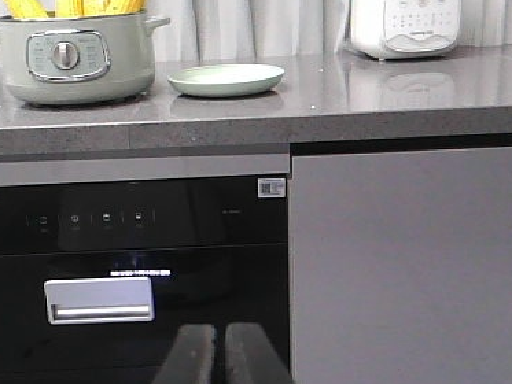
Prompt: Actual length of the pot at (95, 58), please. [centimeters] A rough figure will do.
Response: 24 centimeters, roughly.

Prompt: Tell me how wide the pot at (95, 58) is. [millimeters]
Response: It's about 124 millimeters across.

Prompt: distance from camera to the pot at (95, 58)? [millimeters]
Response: About 1009 millimeters.

